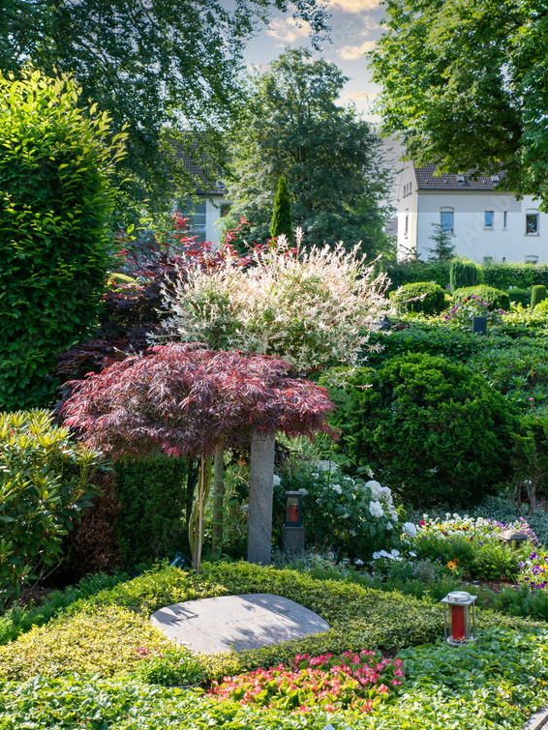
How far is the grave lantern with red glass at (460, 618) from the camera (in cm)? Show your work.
Endpoints: (457, 590), (457, 646)
Actual size: about 36.5 cm
Size in pixels = 646 - 590 = 56 px
Focal length: about 720 px
Depth = focal length * actual size / size in pixels = 720 * 36.5 / 56 = 469.3 cm
